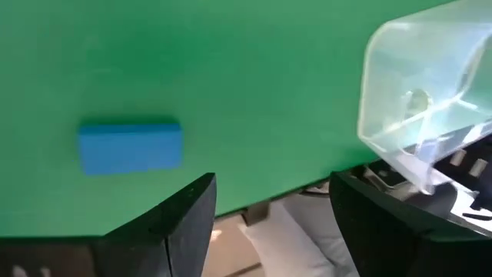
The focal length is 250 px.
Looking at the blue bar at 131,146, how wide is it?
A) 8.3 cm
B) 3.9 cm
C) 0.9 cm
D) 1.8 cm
B) 3.9 cm

